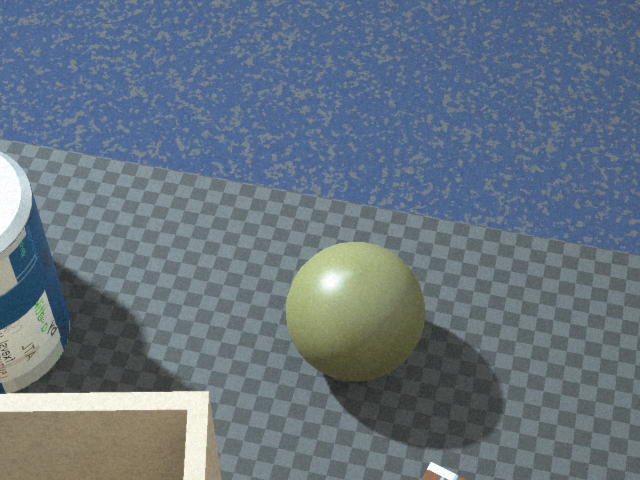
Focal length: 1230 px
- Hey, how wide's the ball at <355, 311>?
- 65 millimeters
